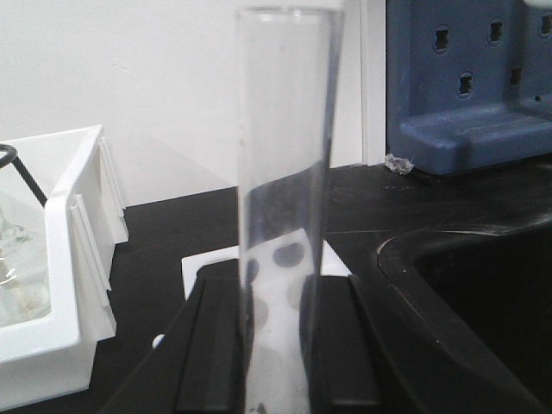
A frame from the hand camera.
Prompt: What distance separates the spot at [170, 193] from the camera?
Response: 513 millimetres

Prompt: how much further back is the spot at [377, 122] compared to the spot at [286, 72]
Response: 437 millimetres

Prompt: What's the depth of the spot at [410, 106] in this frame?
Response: 494 millimetres

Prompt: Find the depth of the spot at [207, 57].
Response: 462 millimetres

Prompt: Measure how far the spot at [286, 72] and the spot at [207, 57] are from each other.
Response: 409 millimetres

